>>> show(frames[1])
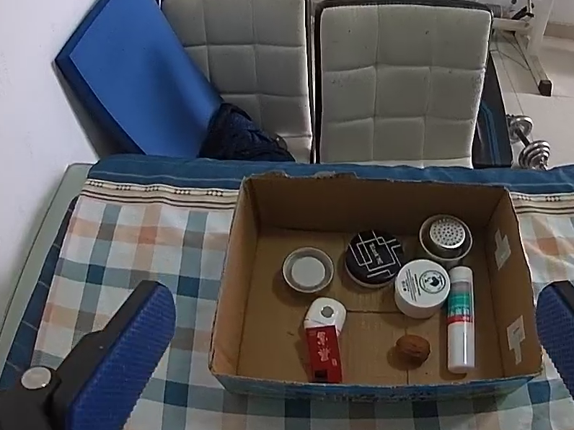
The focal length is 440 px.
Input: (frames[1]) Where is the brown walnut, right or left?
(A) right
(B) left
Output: (A) right
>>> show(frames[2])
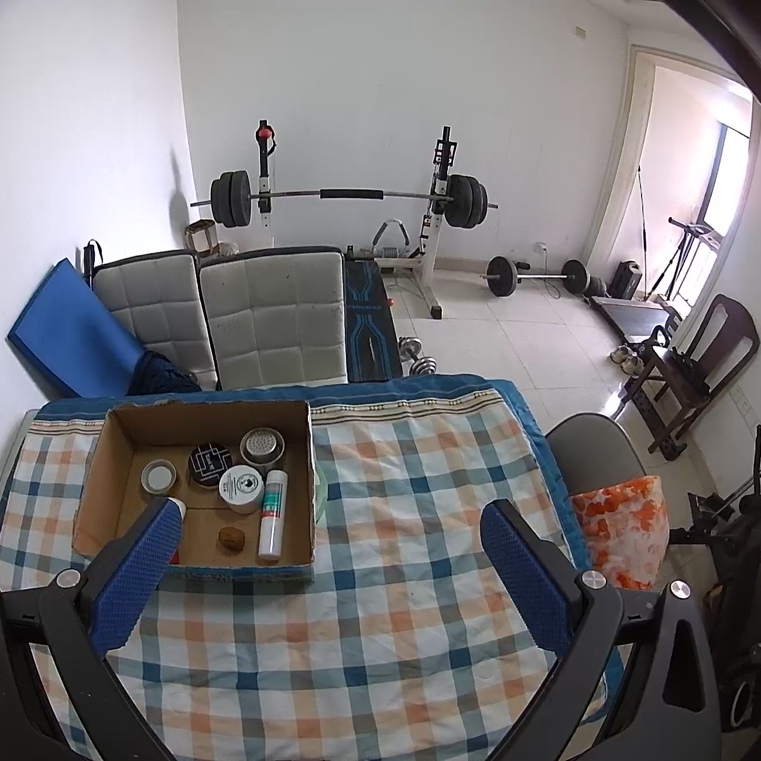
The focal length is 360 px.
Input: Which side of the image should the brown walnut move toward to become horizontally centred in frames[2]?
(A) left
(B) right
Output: (B) right
